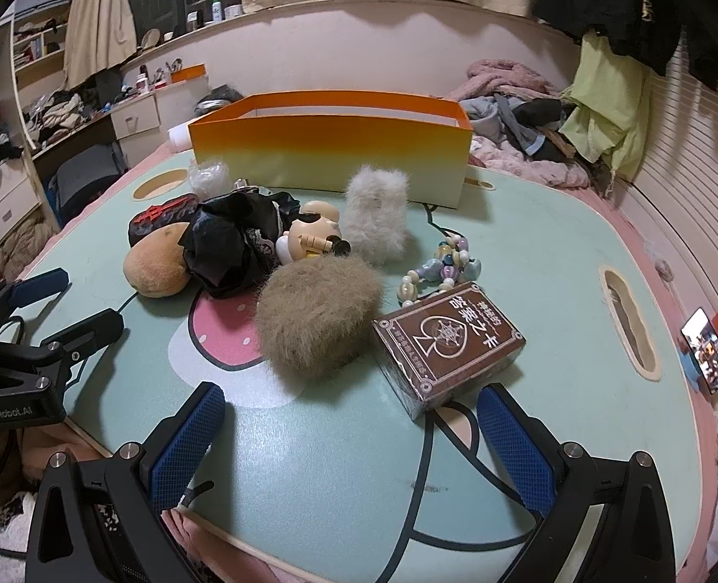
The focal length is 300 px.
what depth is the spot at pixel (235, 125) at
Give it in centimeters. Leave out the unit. 19.6
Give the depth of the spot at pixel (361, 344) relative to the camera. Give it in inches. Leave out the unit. 4.8
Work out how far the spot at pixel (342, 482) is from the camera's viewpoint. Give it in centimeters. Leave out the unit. 8.8
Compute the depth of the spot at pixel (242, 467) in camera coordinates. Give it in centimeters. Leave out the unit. 9.0
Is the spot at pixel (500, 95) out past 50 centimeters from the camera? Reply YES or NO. YES
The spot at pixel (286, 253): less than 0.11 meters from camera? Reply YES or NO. NO
